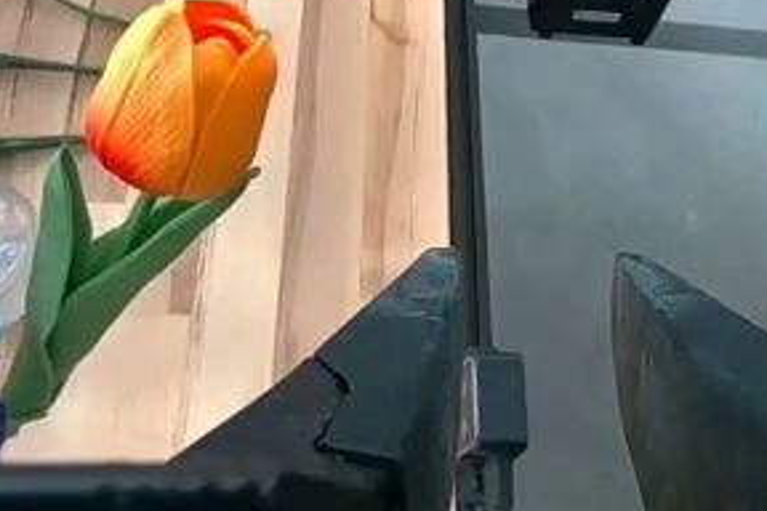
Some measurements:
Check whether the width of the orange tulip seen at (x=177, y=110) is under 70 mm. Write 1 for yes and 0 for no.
1
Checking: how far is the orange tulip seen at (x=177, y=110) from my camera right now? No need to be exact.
164 mm from the camera.
